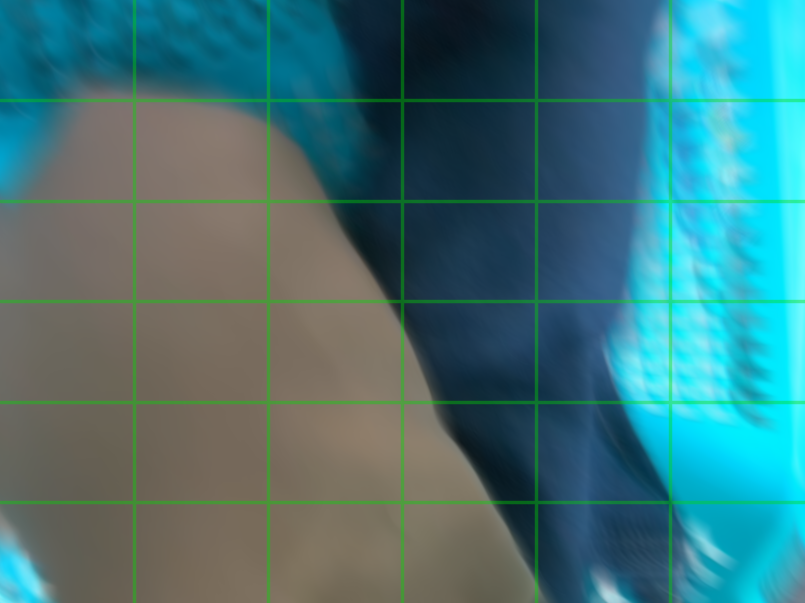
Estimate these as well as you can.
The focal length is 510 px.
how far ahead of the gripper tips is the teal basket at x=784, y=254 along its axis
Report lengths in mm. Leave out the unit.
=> 95
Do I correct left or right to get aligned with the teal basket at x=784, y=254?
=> right
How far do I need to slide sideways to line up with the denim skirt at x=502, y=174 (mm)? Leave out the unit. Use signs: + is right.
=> 29
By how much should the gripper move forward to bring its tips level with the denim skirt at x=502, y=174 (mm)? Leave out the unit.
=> 67
